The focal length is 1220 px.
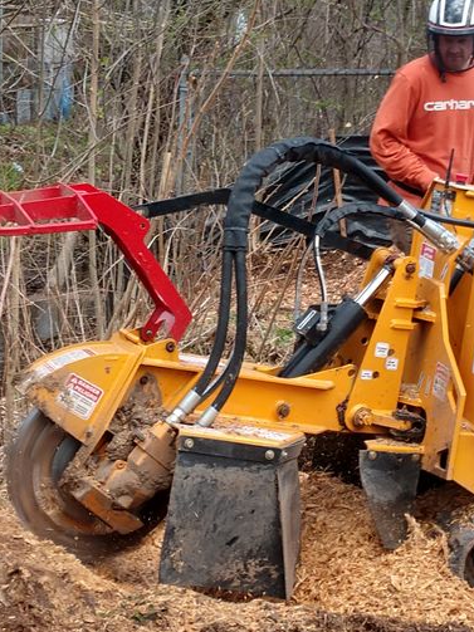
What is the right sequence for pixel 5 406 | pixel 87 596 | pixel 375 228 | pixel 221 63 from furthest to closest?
1. pixel 375 228
2. pixel 221 63
3. pixel 5 406
4. pixel 87 596

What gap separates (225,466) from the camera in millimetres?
4249

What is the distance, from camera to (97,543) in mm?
4763

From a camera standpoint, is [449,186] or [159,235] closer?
[449,186]

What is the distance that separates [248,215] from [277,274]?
14.1 feet

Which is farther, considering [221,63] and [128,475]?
[221,63]

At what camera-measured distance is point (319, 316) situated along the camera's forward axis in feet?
15.9

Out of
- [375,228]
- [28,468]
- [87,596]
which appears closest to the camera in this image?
[87,596]

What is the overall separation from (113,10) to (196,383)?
3.18 metres

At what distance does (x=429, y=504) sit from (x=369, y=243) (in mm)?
1169

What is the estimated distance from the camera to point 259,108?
23.6 feet

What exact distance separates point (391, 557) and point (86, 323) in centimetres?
291

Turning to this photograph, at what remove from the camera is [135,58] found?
6817mm

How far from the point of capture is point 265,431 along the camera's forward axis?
4.39 metres

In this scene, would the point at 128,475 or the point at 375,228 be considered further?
the point at 375,228

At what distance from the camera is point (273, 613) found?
3.93 metres

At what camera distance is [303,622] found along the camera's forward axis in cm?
385

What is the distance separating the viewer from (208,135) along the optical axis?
7.93 m

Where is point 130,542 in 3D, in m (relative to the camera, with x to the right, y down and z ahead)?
(-0.42, 0.88, 4.81)

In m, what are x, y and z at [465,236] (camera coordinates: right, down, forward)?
(0.87, -0.30, 4.65)

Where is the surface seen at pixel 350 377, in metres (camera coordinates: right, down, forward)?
(0.43, 0.23, 4.70)

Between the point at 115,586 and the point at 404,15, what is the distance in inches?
334

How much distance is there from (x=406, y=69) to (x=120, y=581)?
8.79ft
